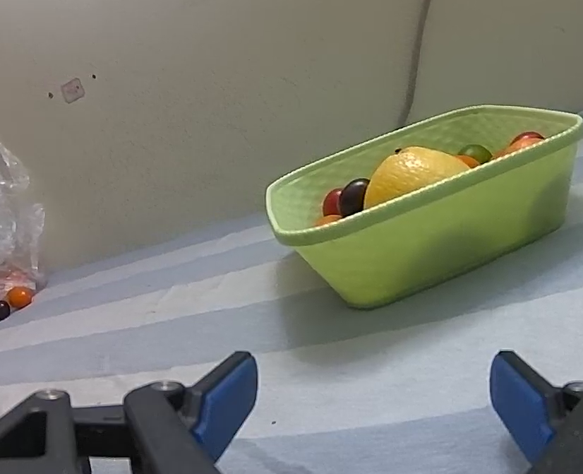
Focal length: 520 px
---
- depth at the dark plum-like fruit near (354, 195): 30.2 cm
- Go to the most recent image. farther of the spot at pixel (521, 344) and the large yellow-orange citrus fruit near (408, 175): the large yellow-orange citrus fruit near (408, 175)
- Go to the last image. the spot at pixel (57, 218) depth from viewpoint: 70.4 cm
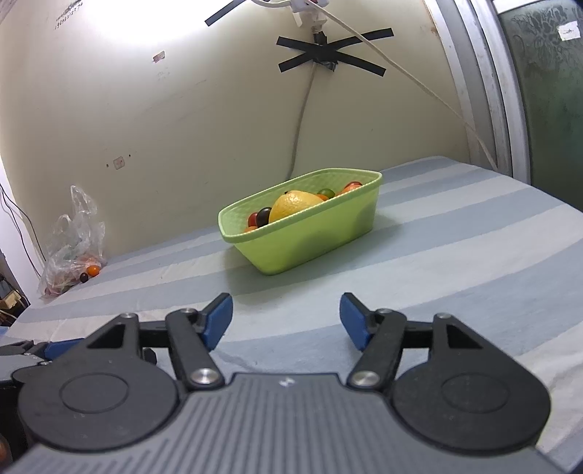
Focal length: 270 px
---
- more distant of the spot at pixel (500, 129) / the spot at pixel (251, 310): the spot at pixel (500, 129)
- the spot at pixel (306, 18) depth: 36.1 cm
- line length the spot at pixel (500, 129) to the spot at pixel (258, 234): 49.4 cm
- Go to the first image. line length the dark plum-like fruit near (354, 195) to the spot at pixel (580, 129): 13.1 cm
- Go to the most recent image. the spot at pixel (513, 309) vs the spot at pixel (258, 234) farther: the spot at pixel (258, 234)
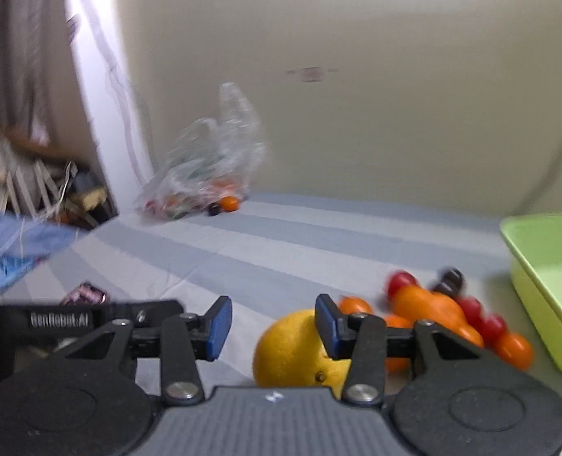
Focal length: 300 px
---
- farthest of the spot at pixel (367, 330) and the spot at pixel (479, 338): the spot at pixel (479, 338)
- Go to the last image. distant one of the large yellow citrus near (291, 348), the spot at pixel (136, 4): the spot at pixel (136, 4)
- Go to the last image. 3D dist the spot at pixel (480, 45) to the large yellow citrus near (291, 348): 43.9 cm
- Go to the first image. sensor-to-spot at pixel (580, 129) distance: 23.1 cm
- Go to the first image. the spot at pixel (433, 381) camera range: 19.1 cm
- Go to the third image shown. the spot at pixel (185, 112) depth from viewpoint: 67.9 cm
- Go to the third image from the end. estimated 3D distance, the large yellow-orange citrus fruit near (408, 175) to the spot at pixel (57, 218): 59.7 cm
